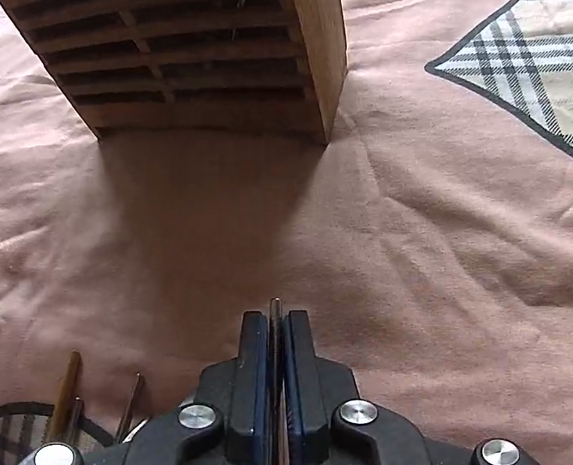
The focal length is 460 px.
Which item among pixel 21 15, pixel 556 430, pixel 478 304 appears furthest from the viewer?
pixel 21 15

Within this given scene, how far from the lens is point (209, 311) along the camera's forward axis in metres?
0.17

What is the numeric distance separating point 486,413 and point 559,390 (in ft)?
0.09

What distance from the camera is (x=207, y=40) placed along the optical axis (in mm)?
173

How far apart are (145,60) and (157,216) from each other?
0.07 m

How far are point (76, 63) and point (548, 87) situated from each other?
0.768ft

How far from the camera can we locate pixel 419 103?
20.9 cm

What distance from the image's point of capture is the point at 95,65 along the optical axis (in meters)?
0.20

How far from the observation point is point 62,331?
182mm

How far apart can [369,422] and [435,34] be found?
0.734 feet

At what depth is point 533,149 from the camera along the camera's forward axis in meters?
0.18

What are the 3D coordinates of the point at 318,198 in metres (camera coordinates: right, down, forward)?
(0.013, -0.014, 0.192)

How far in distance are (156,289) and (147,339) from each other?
22mm

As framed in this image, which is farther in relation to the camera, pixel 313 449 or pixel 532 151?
pixel 532 151

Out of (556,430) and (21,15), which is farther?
(21,15)

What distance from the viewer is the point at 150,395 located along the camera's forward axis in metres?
0.16

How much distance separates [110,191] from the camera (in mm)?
222

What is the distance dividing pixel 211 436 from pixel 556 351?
0.12 meters

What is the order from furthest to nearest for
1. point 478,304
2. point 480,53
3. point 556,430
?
point 480,53 > point 478,304 > point 556,430

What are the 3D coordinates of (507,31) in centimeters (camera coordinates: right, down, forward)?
(12.6, -11.1, 22.3)

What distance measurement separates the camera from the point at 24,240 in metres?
0.22

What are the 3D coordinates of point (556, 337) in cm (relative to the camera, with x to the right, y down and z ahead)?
(9.1, 3.7, 13.5)

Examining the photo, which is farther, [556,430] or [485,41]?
[485,41]
